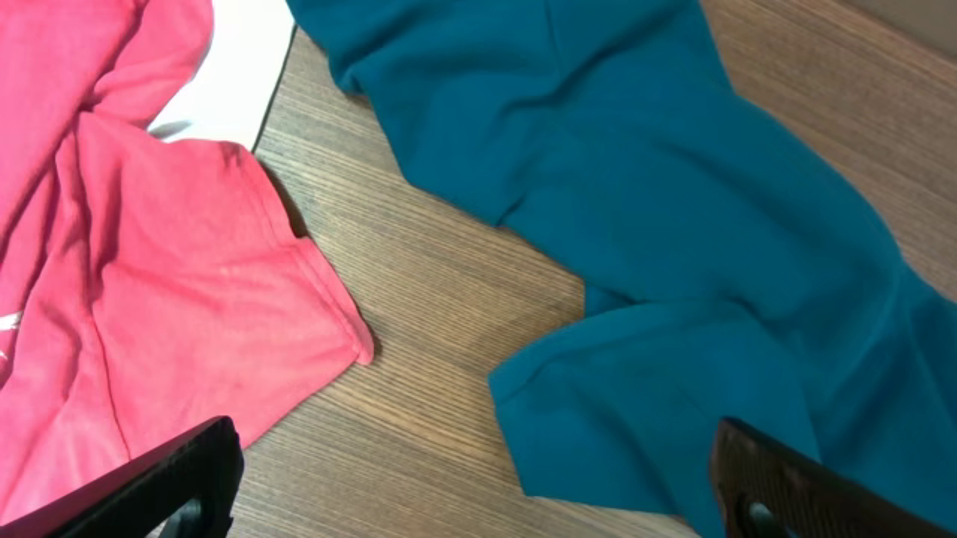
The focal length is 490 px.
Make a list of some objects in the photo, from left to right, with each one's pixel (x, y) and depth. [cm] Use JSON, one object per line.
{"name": "pink cloth", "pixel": [151, 290], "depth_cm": 25.5}
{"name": "teal cloth", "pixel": [725, 266], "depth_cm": 29.0}

